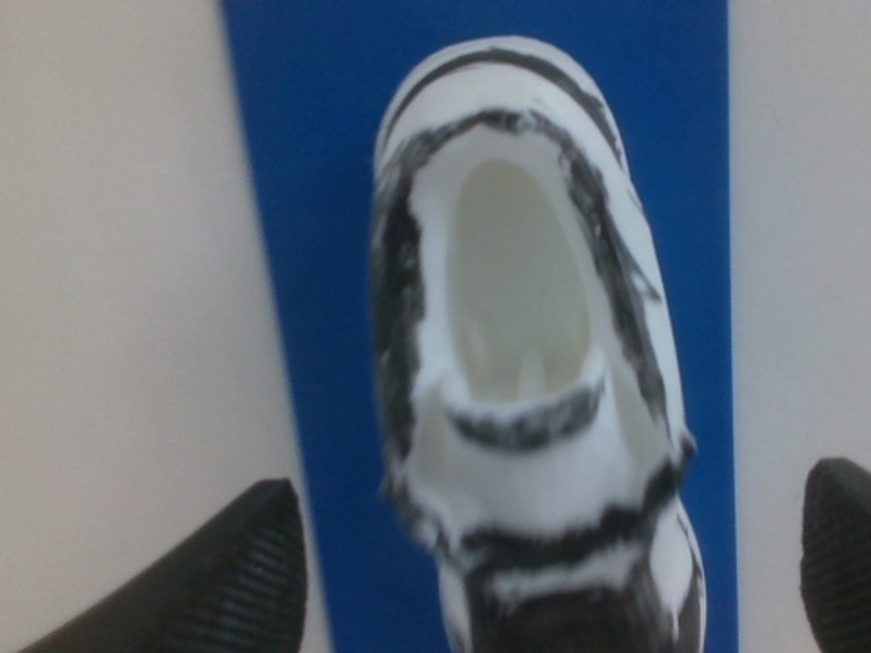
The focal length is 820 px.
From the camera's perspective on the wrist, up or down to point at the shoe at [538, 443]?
up

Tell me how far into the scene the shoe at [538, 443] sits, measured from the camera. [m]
0.12

